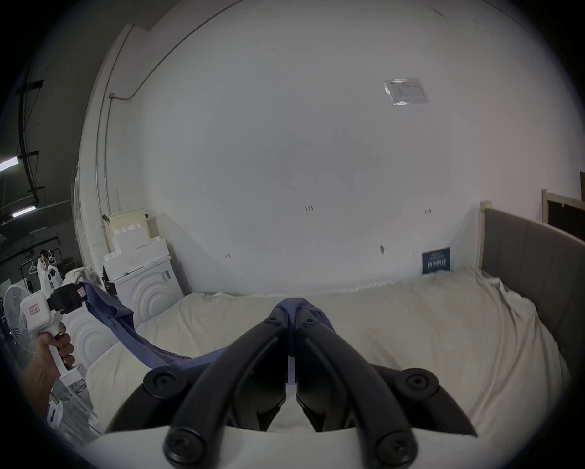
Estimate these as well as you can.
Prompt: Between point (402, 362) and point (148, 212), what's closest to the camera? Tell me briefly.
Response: Of point (402, 362) and point (148, 212), the shallower in depth is point (402, 362).

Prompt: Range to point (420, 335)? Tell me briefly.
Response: The estimated depth of point (420, 335) from the camera is 419 millimeters.

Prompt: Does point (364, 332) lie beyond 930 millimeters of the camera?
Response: no

